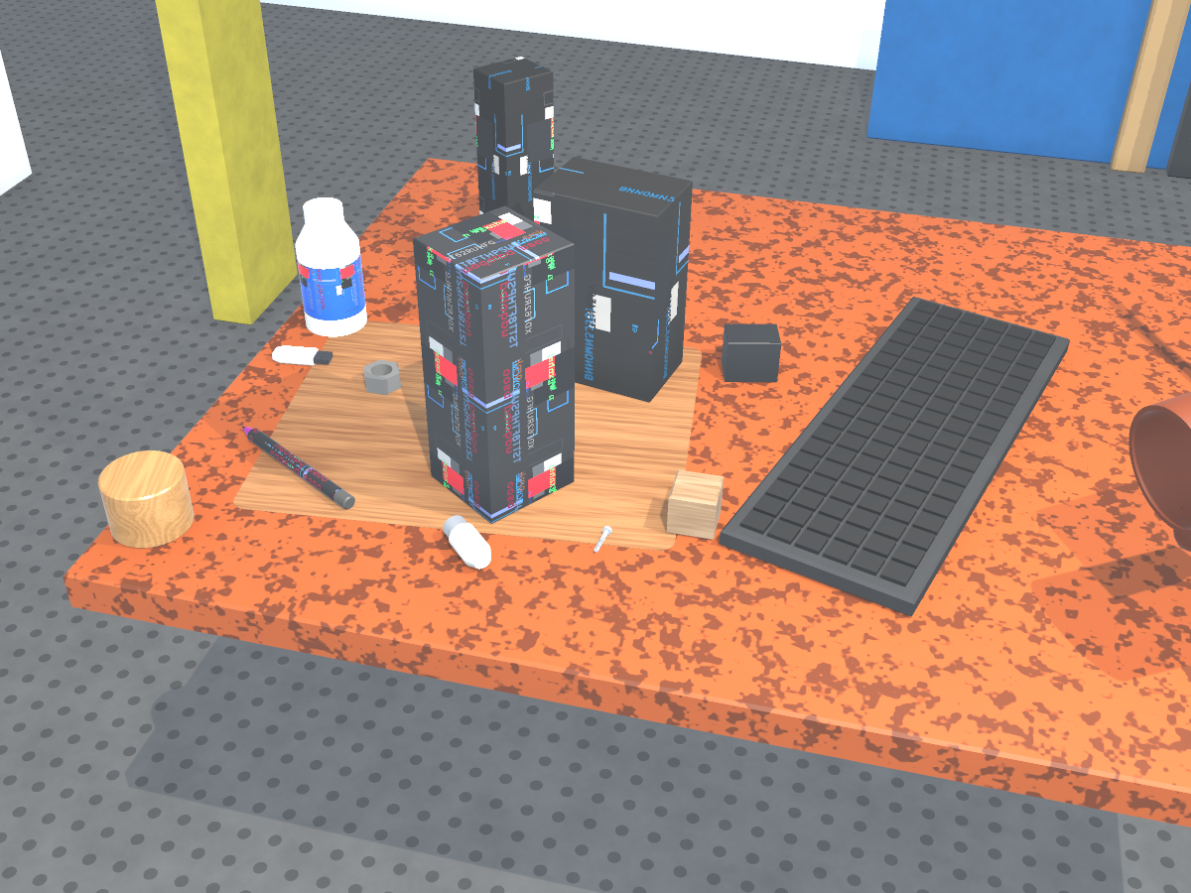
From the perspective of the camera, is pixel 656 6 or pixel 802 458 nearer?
pixel 802 458

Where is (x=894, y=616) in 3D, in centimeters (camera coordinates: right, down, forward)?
(18.2, 10.3, 80.0)

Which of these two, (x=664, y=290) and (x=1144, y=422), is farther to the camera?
(x=664, y=290)

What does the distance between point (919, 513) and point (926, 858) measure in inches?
30.70

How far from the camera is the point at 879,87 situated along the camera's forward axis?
308.3 cm

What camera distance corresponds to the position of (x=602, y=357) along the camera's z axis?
0.980 meters

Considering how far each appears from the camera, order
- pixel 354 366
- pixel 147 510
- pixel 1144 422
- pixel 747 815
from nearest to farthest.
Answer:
pixel 1144 422
pixel 147 510
pixel 354 366
pixel 747 815

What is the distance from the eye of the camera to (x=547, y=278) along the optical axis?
0.796m

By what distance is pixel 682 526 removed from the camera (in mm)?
855

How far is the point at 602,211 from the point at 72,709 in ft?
3.662

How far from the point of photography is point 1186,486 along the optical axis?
741mm

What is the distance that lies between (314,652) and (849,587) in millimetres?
331

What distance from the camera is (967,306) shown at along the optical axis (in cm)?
110.8

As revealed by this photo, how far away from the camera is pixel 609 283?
37.06 inches

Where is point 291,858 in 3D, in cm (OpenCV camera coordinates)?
(-34.2, 46.4, 148.4)

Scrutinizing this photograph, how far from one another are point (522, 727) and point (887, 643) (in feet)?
3.060

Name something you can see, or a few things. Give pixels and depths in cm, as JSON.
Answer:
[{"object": "box", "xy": [498, 359], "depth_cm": 80.0}, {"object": "keyboard", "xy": [899, 454], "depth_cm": 90.6}]

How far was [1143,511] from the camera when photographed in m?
0.886
